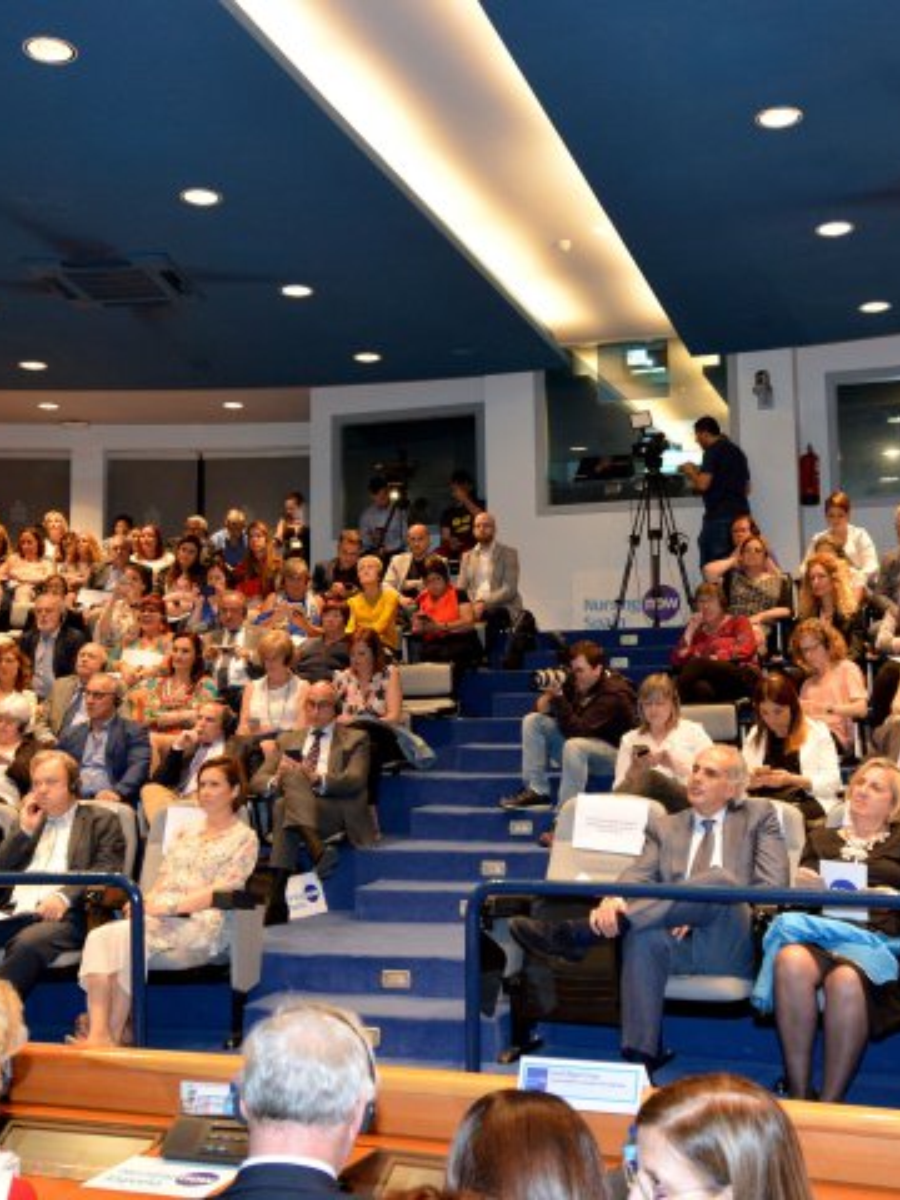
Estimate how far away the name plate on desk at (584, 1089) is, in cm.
271.5
